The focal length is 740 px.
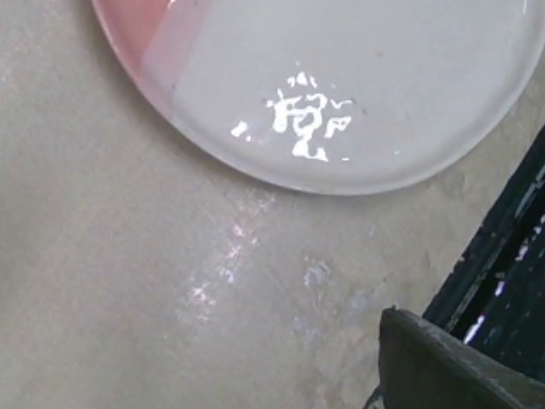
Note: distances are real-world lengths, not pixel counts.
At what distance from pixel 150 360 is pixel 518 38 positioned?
0.214m

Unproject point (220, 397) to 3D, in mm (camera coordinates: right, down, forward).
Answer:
(-21, 76, 289)

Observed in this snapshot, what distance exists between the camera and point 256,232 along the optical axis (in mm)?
294

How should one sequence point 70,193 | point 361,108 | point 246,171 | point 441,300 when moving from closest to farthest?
1. point 70,193
2. point 246,171
3. point 361,108
4. point 441,300

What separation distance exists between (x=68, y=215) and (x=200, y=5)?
0.094m

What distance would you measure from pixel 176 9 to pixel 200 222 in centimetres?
8.1

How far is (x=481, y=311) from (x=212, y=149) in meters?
0.145

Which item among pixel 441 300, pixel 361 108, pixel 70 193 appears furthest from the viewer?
pixel 441 300

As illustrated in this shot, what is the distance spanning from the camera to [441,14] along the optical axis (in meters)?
0.323

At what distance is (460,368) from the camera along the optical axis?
10.9 centimetres

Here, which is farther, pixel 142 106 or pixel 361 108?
pixel 361 108

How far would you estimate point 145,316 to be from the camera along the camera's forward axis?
27.6 centimetres

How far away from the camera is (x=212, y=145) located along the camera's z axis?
279 mm

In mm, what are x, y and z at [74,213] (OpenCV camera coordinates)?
(-73, 3, 264)

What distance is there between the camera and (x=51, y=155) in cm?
26.0

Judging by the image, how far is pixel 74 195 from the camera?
264 mm

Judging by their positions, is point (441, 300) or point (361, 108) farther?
point (441, 300)

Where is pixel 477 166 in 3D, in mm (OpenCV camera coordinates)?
(89, -17, 336)

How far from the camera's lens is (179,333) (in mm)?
282

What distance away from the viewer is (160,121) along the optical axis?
27.8 centimetres

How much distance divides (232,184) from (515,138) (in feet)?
0.451

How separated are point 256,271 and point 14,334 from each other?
0.315ft
